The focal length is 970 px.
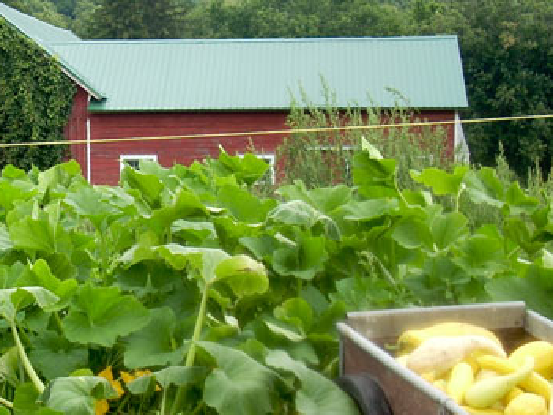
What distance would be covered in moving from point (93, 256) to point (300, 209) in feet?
2.75

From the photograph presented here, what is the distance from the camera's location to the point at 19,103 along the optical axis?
26.6 meters

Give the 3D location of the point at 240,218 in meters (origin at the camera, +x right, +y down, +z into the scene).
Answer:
(-0.11, 0.03, 2.90)

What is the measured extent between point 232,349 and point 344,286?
546 millimetres

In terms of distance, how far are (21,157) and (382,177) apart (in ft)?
81.6

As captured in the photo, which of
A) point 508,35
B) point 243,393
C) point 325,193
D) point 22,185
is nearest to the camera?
point 243,393

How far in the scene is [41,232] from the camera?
9.05 ft

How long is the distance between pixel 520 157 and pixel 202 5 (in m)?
29.9

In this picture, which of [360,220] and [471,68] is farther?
[471,68]

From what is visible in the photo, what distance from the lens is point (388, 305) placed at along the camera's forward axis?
270 cm

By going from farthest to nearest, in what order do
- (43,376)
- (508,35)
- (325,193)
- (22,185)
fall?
(508,35), (22,185), (325,193), (43,376)

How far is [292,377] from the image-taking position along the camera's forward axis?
2.23 meters

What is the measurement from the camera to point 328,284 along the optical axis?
9.31ft

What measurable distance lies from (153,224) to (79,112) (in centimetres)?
2441

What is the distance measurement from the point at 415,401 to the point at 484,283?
2.45 feet

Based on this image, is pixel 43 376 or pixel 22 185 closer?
pixel 43 376

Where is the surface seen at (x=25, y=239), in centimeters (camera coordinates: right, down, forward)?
(-72, 9, 274)

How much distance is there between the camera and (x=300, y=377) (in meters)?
2.14

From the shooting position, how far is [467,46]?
166 feet

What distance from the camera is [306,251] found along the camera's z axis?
2.63m

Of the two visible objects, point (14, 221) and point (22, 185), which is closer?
point (14, 221)

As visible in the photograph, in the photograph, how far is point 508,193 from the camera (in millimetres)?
3106

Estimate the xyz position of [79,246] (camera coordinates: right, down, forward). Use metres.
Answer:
(-0.60, 0.12, 2.93)
